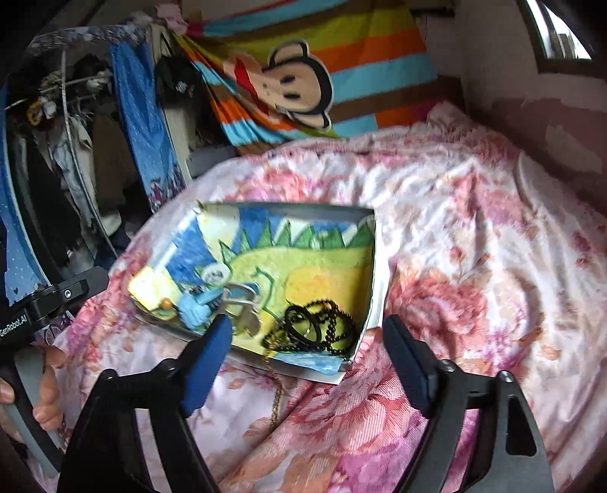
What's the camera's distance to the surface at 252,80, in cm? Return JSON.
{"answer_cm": 114.0}
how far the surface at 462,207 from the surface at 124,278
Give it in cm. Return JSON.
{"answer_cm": 76.2}
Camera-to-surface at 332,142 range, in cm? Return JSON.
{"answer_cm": 112.9}
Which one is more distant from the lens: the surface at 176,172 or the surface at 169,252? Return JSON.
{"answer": "surface at 176,172"}
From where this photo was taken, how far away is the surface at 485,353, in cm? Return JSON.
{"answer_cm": 16.1}
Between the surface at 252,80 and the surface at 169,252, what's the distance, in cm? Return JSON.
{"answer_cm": 134.6}
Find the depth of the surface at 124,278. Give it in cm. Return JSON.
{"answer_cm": 39.7}
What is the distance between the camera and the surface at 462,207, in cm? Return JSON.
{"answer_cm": 42.2}
